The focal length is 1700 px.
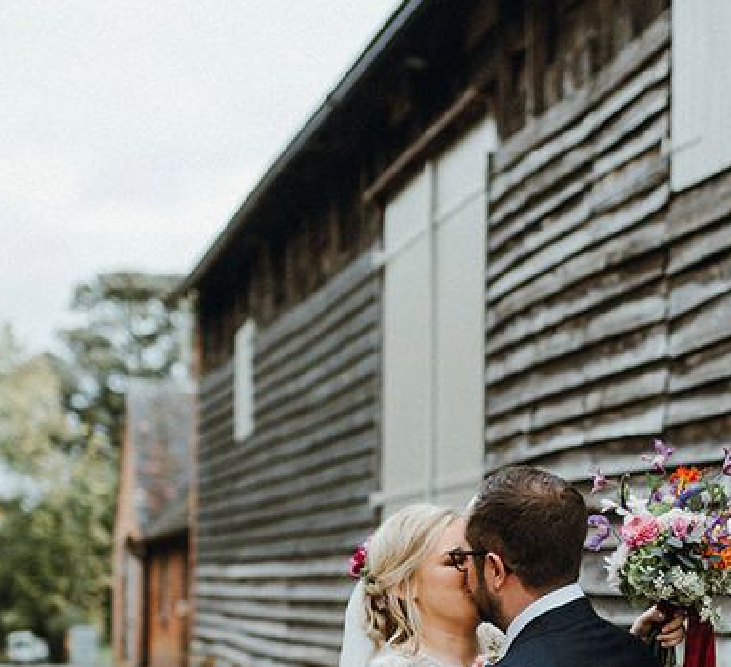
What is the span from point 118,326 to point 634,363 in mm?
56280

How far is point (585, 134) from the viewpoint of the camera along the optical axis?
9.20 metres

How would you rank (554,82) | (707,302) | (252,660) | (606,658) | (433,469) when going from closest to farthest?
1. (606,658)
2. (707,302)
3. (554,82)
4. (433,469)
5. (252,660)

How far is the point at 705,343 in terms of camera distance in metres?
7.55

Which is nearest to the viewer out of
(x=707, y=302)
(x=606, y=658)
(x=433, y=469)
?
(x=606, y=658)

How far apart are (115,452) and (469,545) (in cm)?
5349

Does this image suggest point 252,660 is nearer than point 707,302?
No

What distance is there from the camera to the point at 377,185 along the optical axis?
13781 mm

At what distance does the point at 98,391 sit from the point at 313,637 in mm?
47765

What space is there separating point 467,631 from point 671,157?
4872mm

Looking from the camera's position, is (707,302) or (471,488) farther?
(471,488)

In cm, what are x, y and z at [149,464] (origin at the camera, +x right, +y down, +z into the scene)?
(-472, 285, 3713)

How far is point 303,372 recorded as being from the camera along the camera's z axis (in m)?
16.7

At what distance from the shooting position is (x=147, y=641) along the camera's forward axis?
34.8 metres

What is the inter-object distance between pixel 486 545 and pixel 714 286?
4448 millimetres

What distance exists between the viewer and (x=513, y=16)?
1063cm

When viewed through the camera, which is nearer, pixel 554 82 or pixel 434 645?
pixel 434 645

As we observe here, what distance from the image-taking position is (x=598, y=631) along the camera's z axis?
3.23 meters

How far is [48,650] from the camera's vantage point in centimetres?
4833

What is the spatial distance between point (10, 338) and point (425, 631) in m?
37.5

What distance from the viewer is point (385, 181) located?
13608 mm

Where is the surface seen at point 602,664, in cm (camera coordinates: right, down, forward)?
(45, 62, 317)

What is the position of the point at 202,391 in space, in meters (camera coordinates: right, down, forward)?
(-2.23, 0.80, 23.26)
